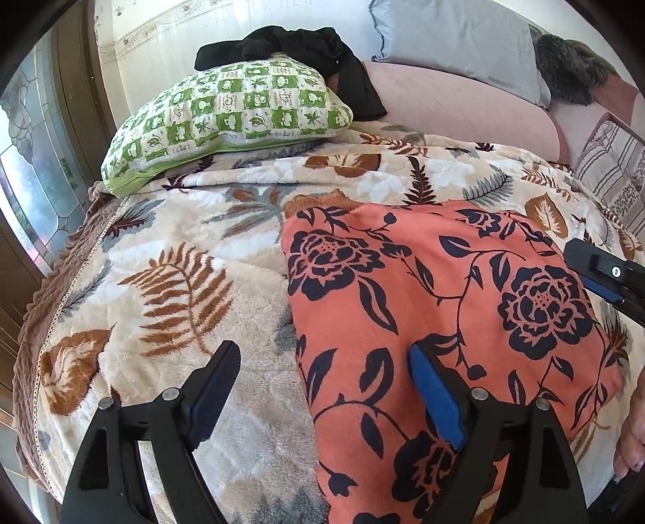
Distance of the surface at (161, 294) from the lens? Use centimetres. 21.5 centimetres.
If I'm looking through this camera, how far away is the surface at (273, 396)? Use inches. Around 6.0 inches.
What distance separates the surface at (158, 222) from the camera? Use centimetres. That's 30.7 centimetres.
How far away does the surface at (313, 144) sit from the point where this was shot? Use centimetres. Somewhere near 43.3 centimetres.
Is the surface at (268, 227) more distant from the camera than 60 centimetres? No
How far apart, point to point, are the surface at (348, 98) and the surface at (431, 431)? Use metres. Looks like 0.571 metres.
